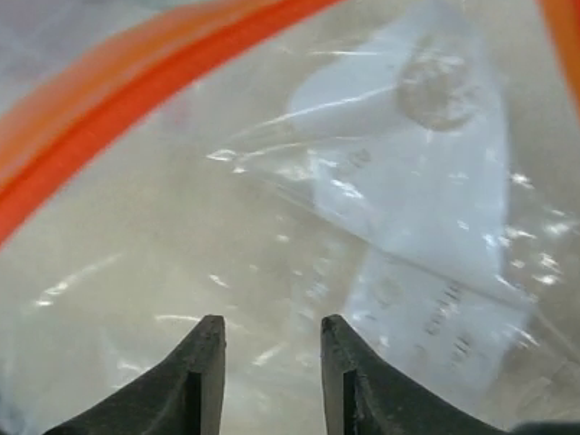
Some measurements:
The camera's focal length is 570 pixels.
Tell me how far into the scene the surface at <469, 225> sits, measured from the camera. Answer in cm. 17.8 cm
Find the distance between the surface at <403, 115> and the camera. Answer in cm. 19.0 cm
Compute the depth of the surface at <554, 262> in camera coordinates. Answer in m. 0.164 m
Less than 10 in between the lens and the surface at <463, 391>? Yes
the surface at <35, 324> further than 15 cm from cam Yes
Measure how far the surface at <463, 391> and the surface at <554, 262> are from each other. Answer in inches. 2.0 in
